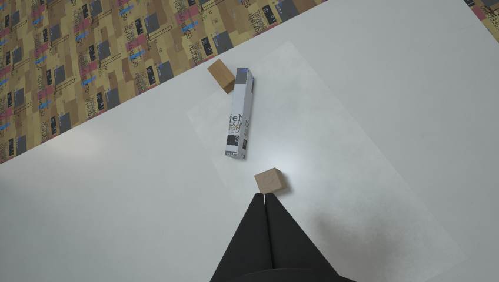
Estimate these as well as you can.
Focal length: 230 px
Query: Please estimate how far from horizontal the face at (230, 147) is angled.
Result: 0 deg
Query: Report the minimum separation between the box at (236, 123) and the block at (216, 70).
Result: 5mm
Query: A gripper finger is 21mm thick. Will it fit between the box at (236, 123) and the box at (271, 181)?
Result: yes
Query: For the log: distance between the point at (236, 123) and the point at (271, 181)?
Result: 109mm
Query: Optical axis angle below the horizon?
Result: 71 deg
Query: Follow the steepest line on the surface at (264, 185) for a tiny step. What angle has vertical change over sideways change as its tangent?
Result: 0 deg
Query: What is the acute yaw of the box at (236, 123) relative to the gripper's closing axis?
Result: 82 deg
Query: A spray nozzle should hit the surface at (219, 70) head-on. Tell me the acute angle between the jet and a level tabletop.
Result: 90 deg
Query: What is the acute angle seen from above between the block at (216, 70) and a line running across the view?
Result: 54 deg
